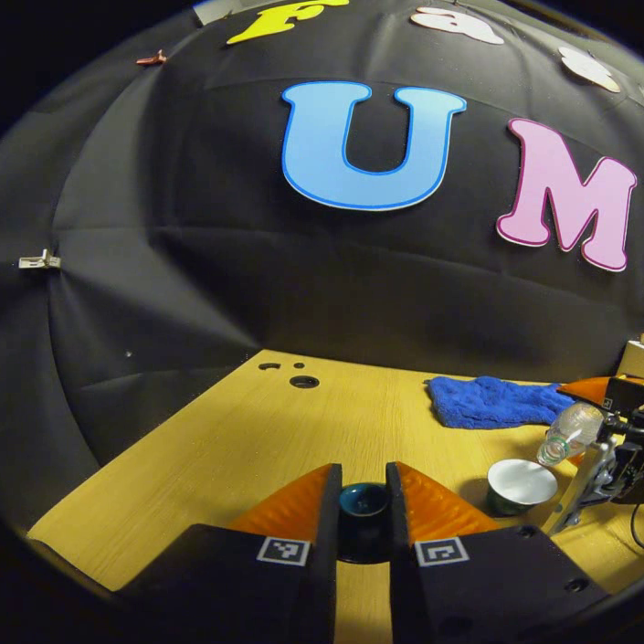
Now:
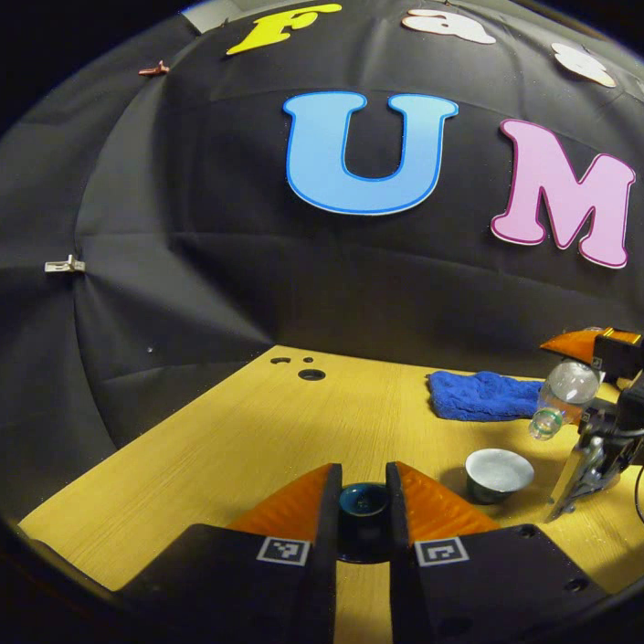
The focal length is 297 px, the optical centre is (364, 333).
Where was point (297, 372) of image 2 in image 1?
[288, 378]
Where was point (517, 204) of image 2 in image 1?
[523, 204]
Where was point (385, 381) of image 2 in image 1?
[383, 387]
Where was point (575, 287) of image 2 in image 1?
[576, 290]
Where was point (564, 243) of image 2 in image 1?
[567, 245]
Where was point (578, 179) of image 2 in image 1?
[583, 181]
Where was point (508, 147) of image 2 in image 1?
[515, 146]
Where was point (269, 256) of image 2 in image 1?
[258, 253]
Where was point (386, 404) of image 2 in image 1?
[387, 411]
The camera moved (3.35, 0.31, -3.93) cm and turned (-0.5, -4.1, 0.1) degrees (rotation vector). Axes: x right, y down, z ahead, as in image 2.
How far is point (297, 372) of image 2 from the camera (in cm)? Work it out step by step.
In image 1: (288, 378)
Lens distortion: too large to triangulate
Depth by eye ~ 61.1 cm
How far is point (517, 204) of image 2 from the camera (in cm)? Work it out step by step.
In image 1: (523, 204)
Lens distortion: too large to triangulate
Depth by eye ~ 46.6 cm
